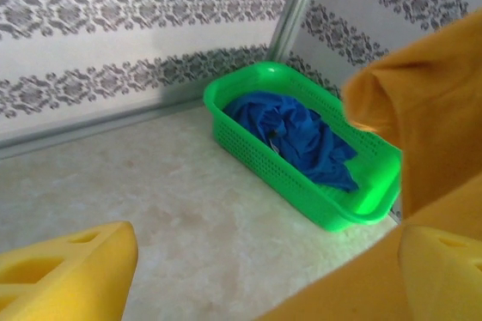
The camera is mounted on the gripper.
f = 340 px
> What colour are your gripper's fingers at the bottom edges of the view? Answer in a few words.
Bright yellow
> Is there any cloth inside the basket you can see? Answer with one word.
Yes
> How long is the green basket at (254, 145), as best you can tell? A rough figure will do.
approximately 378 millimetres
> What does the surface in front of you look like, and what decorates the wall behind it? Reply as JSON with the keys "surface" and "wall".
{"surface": "pale, marble-like", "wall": "bands of dark ornamental pattern"}
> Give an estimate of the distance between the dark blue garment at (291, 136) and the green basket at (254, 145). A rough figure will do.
approximately 104 millimetres
